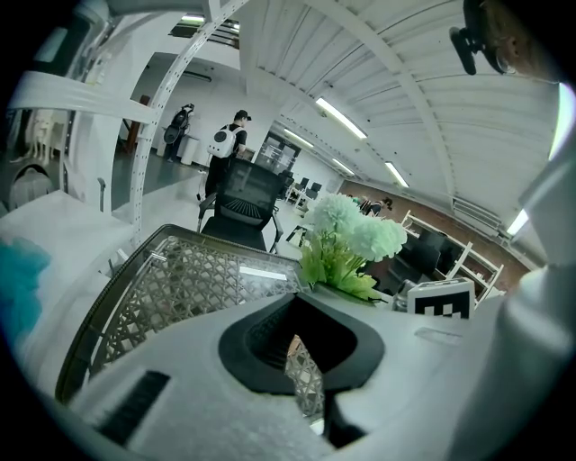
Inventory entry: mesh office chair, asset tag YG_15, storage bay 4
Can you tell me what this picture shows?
It shows a fisheye view of a large indoor workspace, with a patterned clear tray, pale flowers with green leaves and a black office chair near the camera, and people standing in the background.
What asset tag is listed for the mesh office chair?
YG_15
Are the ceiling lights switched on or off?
The ceiling lights are switched on.
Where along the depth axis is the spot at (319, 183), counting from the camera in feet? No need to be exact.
Roughly 16ft.
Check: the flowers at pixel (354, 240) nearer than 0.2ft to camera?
No.
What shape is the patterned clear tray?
Rectangular with rounded corners
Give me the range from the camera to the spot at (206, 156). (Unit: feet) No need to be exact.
Roughly 10ft.
